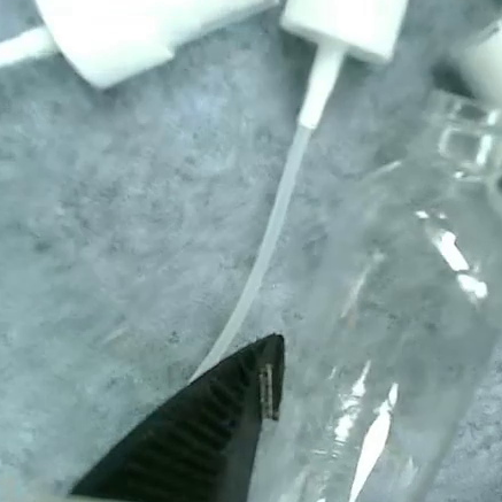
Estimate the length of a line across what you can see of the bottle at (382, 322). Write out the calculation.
Actual size: about 5.6 cm
Endpoints: (310, 296), (487, 361)
Size in pixels = sqrt((487 - 310)^2 + (361 - 296)^2) = 189 px
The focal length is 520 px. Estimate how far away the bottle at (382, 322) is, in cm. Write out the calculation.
Depth = focal length * actual size / size in pixels = 520 * 5.6 / 189 = 15.4 cm
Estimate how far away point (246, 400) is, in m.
0.104
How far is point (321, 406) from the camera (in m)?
0.154
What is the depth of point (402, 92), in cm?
12.4
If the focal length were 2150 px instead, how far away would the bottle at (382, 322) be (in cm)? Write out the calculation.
Depth = focal length * actual size / size in pixels = 2150 * 5.6 / 189 = 63.7 cm
